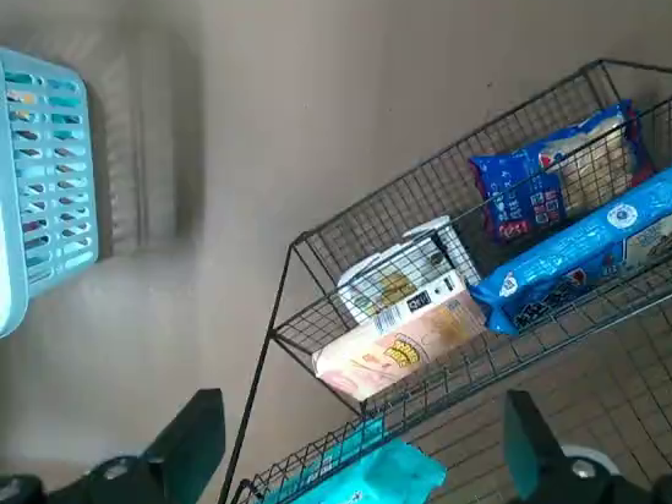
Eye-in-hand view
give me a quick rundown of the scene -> A black wire rack holds several packaged goods, including blue bags, a pale pink box and a teal package lower down. A light blue plastic basket with slots sits off to the left on a plain, pale surface. Two dark gripper jaws show at the bottom of the frame.
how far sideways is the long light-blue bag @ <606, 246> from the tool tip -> 18.0 cm right
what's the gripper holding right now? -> Nothing, the jaws look empty.
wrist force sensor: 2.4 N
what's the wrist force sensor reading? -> The wrist force sensor reads 2.4 N.
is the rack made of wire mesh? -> Yes, the rack is black wire mesh.
